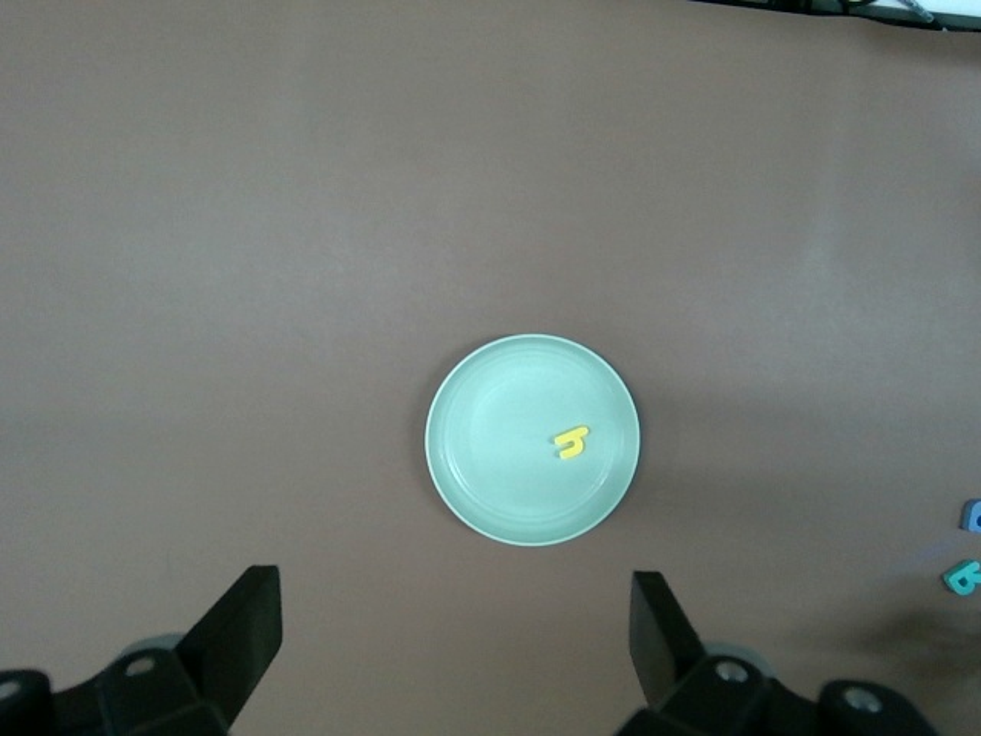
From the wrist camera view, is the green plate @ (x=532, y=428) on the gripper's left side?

no

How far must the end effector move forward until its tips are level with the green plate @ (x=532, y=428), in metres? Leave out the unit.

0.408

